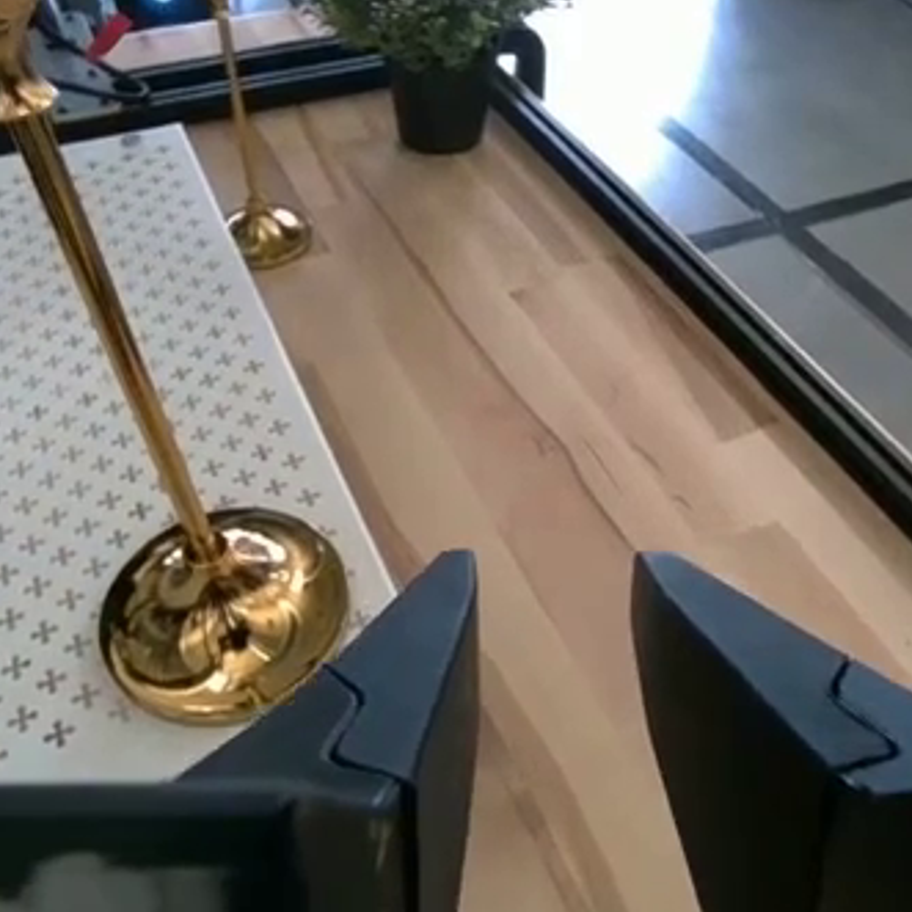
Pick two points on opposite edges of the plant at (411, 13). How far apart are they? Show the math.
True size: about 13.6 cm
Edges: (320, 13), (533, 13)
Apparent size = 533 - 320 = 213 px
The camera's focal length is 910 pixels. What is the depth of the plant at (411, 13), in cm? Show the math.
Distance from the camera = focal length * true size / apparent size = 910 * 13.6 / 213 = 58.1 cm
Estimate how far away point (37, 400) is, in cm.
29.9
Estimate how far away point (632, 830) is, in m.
0.346
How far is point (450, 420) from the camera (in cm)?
49.0
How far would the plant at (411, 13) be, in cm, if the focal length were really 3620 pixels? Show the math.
Distance from the camera = focal length * true size / apparent size = 3620 * 13.6 / 213 = 231.1 cm
